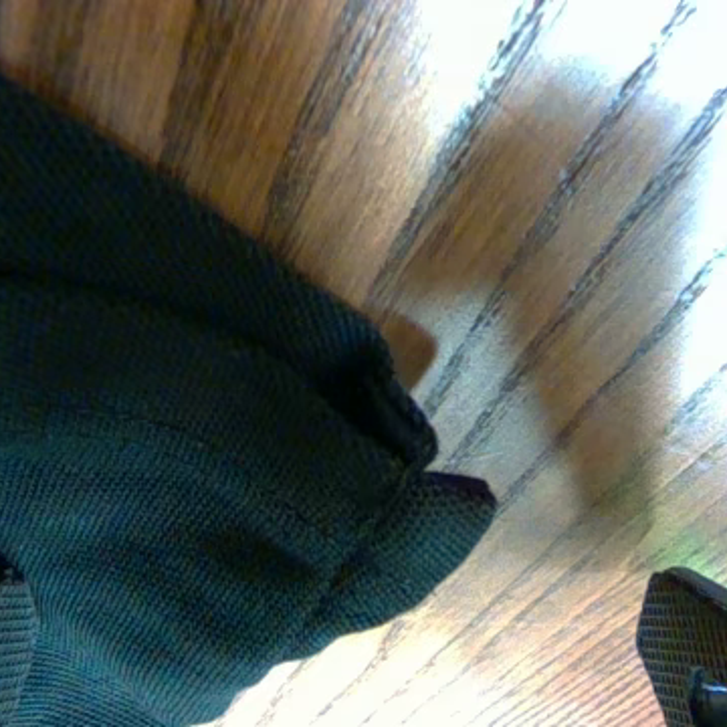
Tell me how to nudge the arm so it's aiming right at the fabric at x=33, y=394. Give it in inches. Use a full sentence.
=> Lining the jaws up with the fabric at x=33, y=394 requires a translation of 1.2 inches left and 1.6 inches up.
